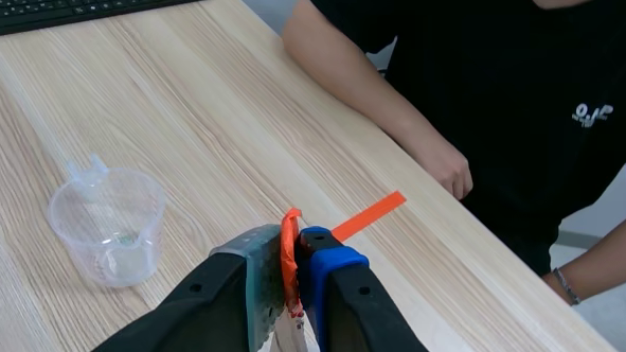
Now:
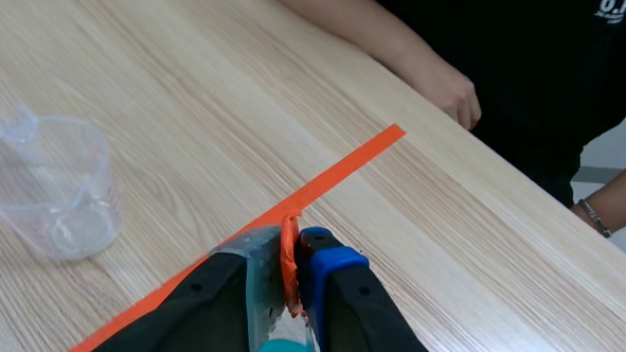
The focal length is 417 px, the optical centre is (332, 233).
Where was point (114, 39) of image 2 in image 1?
[163, 96]
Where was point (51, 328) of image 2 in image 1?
[94, 345]
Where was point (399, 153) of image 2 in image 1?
[399, 217]
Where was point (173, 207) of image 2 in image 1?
[204, 248]
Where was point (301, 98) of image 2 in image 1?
[319, 161]
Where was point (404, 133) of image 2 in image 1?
[404, 199]
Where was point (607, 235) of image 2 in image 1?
[575, 303]
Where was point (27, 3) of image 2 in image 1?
[92, 59]
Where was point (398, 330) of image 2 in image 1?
on the gripper
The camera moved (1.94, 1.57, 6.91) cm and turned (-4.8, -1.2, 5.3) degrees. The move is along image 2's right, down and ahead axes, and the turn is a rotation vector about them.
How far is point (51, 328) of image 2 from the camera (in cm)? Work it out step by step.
In image 1: (94, 345)
Lens distortion: small
Corrected for the turn = (94, 345) rotated by (4.8, 1.2, -5.3) degrees = (120, 328)
Disparity in x = 120 − 51 = 69 px
Pixels from centre = 120 − 332 = -212 px
Depth = (focal length × move right − pixels from centre × move ahead) / disparity = (417 × 1.94 − (-212) × 6.91) / 69 = (808.98 − (-1464.92)) / 69 = 2273.9 / 69 = 33.0 cm
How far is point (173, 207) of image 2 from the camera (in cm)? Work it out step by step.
In image 1: (204, 248)
Lens distortion: small
Corrected for the turn = (204, 248) rotated by (4.8, 1.2, -5.3) degrees = (214, 224)
Disparity in x = 214 − 173 = 41 px
Pixels from centre = 214 − 332 = -118 px
Depth = (focal length × move right − pixels from centre × move ahead) / disparity = (417 × 1.94 − (-118) × 6.91) / 41 = (808.98 − (-815.38)) / 41 = 1624.36 / 41 = 39.6 cm
